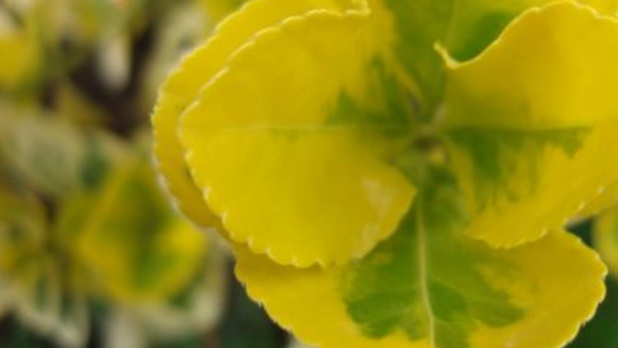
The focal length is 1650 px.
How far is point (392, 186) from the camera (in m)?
0.145
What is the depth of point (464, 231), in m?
0.143
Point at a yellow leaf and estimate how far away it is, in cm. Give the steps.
Location: (434, 305)
Edges: (254, 299), (602, 296)
Size in pixels = √((602 - 254)² + (299 - 296)²) = 348 px
Actual size ≈ 2.9 cm
Distance from the camera = focal length × actual size / size in pixels = 1650 × 2.9 / 348 = 13.8 cm
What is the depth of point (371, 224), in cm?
14.2
